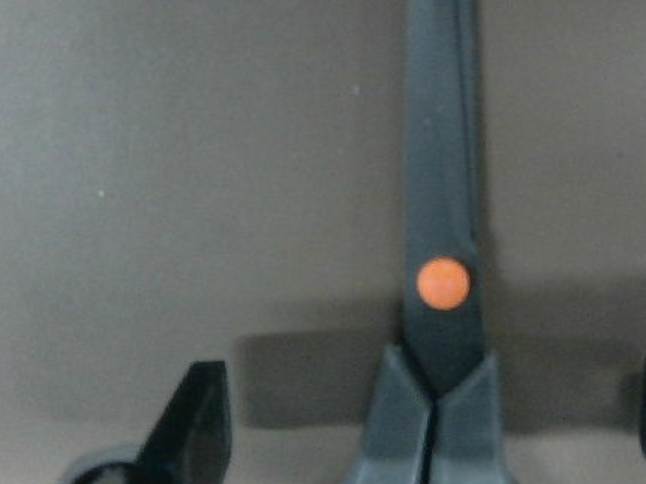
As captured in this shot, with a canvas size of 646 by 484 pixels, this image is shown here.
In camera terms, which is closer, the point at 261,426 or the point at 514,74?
the point at 514,74

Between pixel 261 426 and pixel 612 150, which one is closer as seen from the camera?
pixel 612 150

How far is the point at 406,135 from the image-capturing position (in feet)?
0.440

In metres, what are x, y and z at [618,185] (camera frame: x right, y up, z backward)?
(0.057, 0.011, -0.130)

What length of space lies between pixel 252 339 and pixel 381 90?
0.058 m

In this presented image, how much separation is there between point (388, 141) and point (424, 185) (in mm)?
12

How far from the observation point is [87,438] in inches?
6.23

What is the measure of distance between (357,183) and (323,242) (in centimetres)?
1.4

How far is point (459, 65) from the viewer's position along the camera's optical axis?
0.130 metres

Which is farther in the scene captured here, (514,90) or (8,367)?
(8,367)

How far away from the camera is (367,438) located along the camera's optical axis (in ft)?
0.462

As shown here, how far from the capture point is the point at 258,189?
141 millimetres

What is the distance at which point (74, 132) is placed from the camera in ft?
0.480

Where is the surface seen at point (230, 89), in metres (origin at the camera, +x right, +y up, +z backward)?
(-0.018, 0.031, -0.139)

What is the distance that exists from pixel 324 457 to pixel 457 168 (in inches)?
2.71

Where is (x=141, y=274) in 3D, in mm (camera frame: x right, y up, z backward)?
(-38, -7, -149)

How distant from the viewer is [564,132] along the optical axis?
129 mm

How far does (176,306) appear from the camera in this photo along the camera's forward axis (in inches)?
5.87

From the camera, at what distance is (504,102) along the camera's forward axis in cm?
13.0

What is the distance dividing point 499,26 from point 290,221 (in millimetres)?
56

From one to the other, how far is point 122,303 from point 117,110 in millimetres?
40
